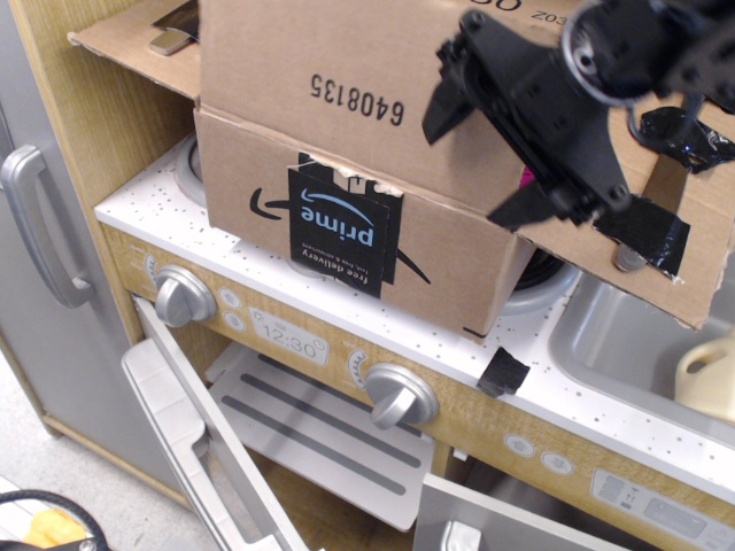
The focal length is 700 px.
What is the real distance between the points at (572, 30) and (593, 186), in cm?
6.9
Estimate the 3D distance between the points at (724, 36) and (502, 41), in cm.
10.4
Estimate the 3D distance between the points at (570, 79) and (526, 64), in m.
0.039
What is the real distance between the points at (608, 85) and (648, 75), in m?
0.013
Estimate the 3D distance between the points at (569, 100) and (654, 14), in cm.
5.2
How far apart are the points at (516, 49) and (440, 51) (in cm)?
3.5
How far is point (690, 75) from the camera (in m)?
0.222
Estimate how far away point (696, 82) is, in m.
0.228
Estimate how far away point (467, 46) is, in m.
0.304
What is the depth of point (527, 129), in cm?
28.2
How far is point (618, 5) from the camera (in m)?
0.225
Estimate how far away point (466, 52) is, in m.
0.303
